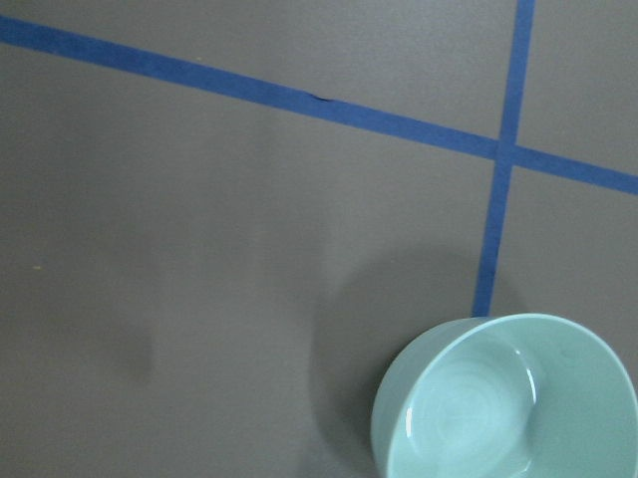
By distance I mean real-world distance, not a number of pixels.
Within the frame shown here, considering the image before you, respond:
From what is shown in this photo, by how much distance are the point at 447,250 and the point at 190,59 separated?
0.466ft

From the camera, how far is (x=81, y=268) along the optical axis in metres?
0.184

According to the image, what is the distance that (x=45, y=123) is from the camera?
0.586 feet

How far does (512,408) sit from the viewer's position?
22.9 cm

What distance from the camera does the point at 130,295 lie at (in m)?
0.189

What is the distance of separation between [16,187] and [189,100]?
0.245 feet

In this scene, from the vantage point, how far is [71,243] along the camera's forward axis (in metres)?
0.183

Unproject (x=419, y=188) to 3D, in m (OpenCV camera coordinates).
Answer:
(0.047, -0.024, 0.216)

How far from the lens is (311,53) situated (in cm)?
20.1

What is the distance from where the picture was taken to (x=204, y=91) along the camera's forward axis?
19.2cm

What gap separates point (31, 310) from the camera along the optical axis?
0.593ft

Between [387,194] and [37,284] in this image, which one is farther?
[387,194]

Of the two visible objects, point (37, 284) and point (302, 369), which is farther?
point (302, 369)

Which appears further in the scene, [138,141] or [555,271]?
[555,271]

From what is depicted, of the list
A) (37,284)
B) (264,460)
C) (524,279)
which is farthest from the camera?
(524,279)

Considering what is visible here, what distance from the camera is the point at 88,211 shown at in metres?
0.184

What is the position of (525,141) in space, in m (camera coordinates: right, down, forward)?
(0.102, -0.049, 0.229)

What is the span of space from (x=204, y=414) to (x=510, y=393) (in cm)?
14.7

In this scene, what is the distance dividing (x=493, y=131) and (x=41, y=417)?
9.23 inches

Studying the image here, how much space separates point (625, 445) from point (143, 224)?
0.742 ft

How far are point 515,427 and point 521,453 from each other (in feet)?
0.043

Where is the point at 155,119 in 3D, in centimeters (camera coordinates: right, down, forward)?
(-6.7, -4.9, 18.8)

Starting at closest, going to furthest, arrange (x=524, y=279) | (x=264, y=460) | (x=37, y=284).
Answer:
(x=37, y=284) < (x=264, y=460) < (x=524, y=279)
